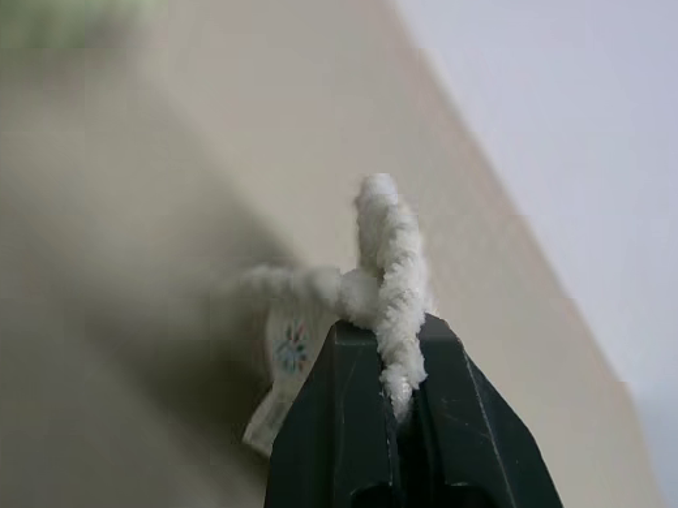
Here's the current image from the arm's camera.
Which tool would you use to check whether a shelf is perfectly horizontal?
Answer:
A spirit level
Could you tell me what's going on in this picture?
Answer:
A dark gripper is pinching a fuzzy white cord beside a small white tag with a colourful printed design, over a beige surface.
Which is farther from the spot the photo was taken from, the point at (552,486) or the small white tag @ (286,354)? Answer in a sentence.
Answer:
Between the point at (552,486) and the small white tag @ (286,354), the one lying at greater depth is the small white tag @ (286,354).
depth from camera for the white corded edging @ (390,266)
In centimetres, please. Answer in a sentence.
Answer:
The white corded edging @ (390,266) lies at roughly 8.7 cm from the camera.
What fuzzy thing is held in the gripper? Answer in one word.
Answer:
Cord
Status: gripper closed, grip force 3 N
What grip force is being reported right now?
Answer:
The reported grip force is 3 N.
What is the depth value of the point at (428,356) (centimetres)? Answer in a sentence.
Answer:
The point at (428,356) lies at roughly 7.1 cm from the camera.
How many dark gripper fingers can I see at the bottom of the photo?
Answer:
Two
